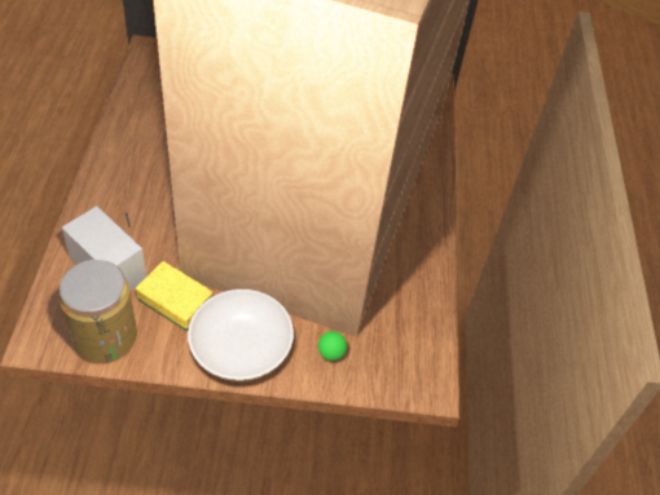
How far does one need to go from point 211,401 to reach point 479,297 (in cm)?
69.0

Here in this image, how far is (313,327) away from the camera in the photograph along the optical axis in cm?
116.1

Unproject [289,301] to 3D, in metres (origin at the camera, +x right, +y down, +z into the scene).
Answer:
(-0.056, 0.075, 1.147)

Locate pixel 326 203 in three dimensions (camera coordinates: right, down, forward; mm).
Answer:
(-4, -52, 963)

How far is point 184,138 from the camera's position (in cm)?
96.1

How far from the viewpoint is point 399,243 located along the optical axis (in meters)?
1.265

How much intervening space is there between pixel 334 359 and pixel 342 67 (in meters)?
0.454

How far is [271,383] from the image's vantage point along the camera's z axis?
110.4cm

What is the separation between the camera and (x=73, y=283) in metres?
1.026

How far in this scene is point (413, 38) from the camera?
2.444ft

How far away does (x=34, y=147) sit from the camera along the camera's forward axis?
7.949 ft

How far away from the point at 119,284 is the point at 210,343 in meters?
0.161

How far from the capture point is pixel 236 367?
43.67 inches

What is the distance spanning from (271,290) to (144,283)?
0.577 ft

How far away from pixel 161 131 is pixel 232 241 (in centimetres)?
37.6

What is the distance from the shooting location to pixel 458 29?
128.2cm

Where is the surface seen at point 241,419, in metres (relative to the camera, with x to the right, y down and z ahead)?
(-0.207, 0.401, 1.955)
